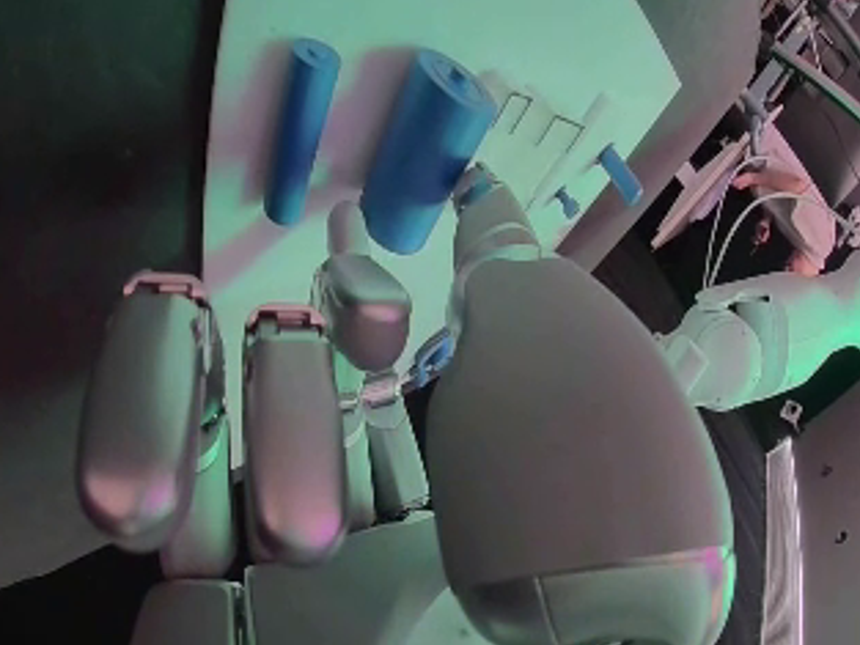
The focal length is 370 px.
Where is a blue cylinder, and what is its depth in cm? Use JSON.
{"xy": [311, 83], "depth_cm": 8.8}
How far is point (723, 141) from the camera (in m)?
1.273
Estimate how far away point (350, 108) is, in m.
0.118
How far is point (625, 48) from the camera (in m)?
0.187
